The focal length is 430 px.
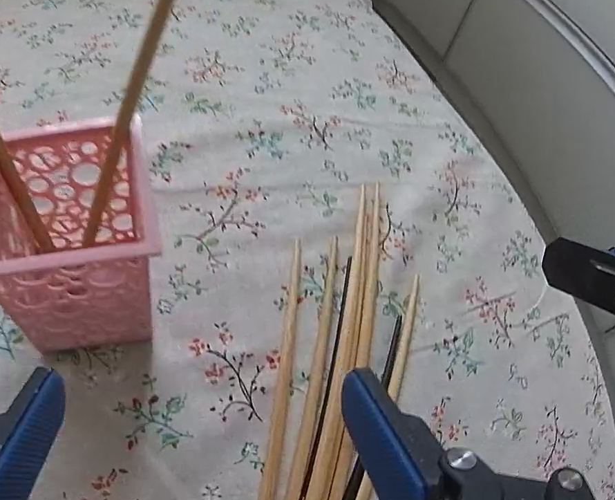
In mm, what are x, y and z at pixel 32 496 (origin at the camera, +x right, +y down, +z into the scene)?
(-131, 127, 155)

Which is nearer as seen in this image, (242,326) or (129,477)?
(129,477)

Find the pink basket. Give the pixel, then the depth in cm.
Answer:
[60, 270], 13.8 cm

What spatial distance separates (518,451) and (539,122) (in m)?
0.728

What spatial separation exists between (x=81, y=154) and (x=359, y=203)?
0.199m

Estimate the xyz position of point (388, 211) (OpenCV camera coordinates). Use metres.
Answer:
(0.063, -0.029, 0.323)

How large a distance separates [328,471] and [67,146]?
0.688 feet

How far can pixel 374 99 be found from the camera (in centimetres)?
39.6

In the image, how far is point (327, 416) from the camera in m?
0.220

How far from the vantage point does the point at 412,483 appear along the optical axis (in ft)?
0.253

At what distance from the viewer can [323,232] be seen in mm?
295

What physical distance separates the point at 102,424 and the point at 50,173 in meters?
0.132

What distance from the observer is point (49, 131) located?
0.519 ft

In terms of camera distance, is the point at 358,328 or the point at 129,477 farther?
the point at 358,328

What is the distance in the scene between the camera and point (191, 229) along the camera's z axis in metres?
0.266

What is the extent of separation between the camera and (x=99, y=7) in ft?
1.202

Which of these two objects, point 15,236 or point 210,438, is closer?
point 15,236

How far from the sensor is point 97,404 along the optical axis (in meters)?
0.192
